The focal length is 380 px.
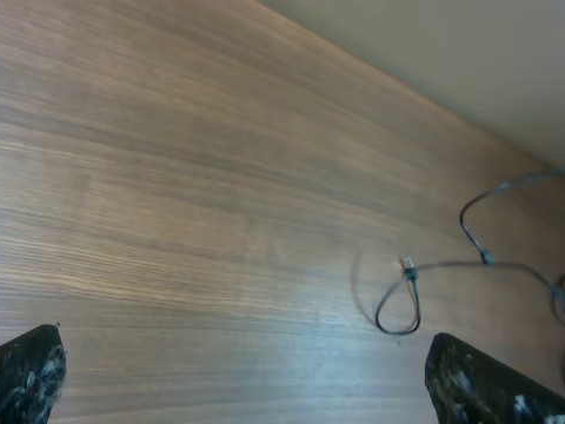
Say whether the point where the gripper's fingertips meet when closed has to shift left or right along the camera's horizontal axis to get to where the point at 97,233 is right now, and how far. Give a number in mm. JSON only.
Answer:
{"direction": "left", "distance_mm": 150}

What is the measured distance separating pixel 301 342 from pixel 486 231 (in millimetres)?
444

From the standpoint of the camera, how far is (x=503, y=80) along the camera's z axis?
63.7 centimetres

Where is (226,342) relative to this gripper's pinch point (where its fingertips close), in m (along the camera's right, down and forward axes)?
(-0.046, 0.092, 0.271)

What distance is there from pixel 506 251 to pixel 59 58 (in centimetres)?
75.1

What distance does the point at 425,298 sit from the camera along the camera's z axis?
557 millimetres

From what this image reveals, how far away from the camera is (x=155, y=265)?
13.37 inches

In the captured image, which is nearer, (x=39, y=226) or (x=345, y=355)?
(x=39, y=226)

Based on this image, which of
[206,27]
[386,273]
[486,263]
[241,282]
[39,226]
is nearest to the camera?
[39,226]

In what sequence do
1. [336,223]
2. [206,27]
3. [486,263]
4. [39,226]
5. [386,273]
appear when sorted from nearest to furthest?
1. [39,226]
2. [206,27]
3. [336,223]
4. [386,273]
5. [486,263]

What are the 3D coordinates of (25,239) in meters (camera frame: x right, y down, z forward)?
(-0.202, 0.022, 0.282)

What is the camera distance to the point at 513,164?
2.655 feet

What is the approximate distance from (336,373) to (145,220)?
272 mm

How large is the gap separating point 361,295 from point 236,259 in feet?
0.600

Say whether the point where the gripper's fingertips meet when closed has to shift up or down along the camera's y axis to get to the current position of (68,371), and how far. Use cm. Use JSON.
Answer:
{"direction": "down", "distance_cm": 9.1}

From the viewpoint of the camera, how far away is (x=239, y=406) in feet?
1.184

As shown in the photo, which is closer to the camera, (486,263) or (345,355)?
(345,355)

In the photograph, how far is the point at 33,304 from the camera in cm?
27.7

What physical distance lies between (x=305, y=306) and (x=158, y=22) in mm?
345

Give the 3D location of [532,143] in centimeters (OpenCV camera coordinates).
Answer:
(51.2, -14.2, 82.5)

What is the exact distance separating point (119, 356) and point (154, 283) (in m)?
0.067

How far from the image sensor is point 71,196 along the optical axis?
30.9 cm

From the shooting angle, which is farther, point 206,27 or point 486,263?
point 486,263

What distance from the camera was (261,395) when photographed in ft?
1.236

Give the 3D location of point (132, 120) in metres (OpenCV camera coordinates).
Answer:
(-0.144, -0.087, 0.354)

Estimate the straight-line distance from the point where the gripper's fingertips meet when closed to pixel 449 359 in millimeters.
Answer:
47

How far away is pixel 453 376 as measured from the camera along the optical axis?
8.7 cm
